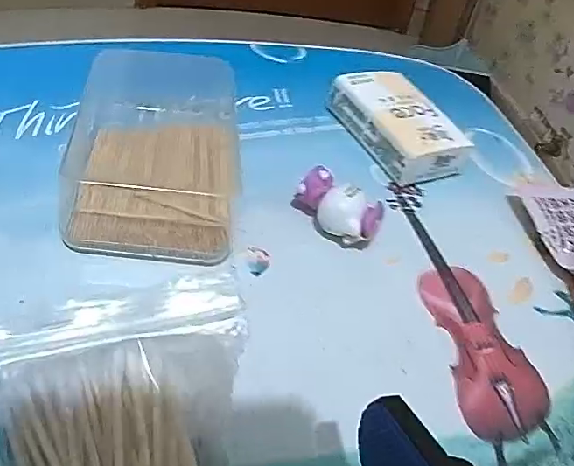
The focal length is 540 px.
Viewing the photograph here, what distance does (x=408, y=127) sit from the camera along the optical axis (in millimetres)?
245

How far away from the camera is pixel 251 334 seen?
17.1cm

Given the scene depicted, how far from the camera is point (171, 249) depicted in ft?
0.595

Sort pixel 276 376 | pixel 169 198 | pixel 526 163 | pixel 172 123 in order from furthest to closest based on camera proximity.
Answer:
1. pixel 526 163
2. pixel 172 123
3. pixel 169 198
4. pixel 276 376

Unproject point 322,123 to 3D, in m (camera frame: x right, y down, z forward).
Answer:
(0.019, -0.054, 0.267)

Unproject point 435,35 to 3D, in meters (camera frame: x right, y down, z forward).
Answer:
(0.506, -0.617, 1.613)

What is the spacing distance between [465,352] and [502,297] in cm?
3.9

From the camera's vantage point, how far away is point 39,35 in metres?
1.256

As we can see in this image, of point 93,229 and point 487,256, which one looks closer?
point 93,229

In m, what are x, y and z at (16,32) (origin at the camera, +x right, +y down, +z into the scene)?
(-0.699, -0.555, 1.245)

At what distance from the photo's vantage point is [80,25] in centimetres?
132.4

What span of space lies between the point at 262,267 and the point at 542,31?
1.406 metres

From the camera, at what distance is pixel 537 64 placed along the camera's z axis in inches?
51.44

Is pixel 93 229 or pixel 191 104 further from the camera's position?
pixel 191 104

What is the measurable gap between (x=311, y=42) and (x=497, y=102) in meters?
0.571

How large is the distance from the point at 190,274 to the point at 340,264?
0.189ft

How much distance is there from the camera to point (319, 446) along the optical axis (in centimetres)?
15.1

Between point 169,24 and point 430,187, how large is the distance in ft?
4.439

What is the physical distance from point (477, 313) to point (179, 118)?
14.5 cm

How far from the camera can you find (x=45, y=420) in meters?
0.115

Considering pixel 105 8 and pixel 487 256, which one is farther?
pixel 105 8

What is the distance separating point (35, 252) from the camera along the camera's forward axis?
0.170 meters

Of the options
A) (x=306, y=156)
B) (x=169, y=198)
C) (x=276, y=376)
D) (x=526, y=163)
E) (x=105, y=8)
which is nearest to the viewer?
(x=276, y=376)
